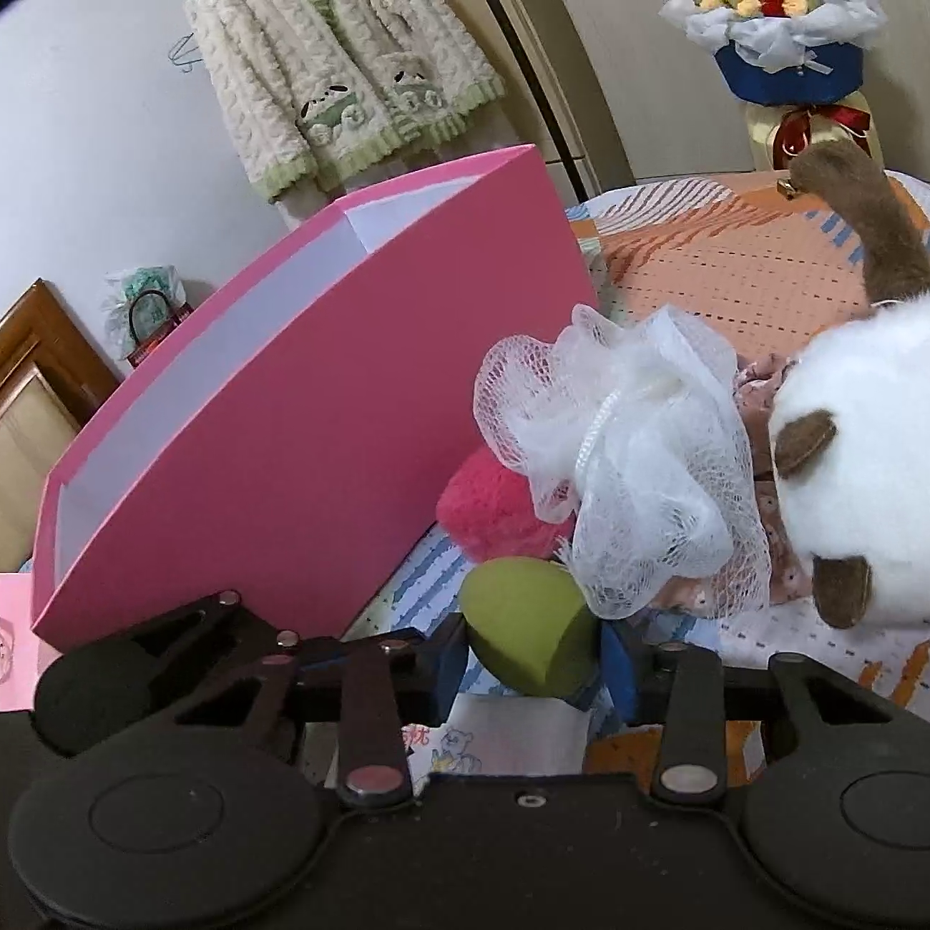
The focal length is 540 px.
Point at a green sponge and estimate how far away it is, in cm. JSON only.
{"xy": [532, 624], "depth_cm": 12.8}
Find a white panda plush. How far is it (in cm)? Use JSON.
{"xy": [886, 424], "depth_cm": 9.4}
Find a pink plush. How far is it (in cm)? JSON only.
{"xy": [485, 508], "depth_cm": 17.8}
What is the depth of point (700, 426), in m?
0.11
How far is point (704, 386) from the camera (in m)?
0.11
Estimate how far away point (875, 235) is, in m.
0.10
